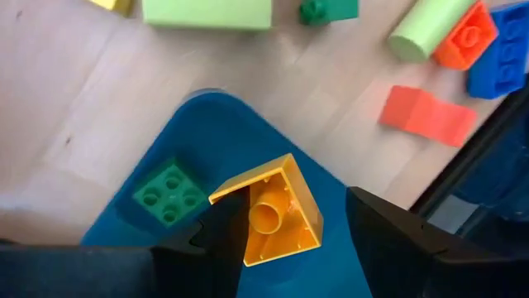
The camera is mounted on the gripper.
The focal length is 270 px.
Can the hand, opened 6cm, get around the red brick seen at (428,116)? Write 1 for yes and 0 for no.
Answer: 1
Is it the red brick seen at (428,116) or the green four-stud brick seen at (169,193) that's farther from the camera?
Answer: red brick
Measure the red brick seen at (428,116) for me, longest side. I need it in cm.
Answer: 7
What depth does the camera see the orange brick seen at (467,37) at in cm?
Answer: 19
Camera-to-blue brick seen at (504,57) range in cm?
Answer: 20
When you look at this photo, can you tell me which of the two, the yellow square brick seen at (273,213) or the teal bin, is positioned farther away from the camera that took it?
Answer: teal bin
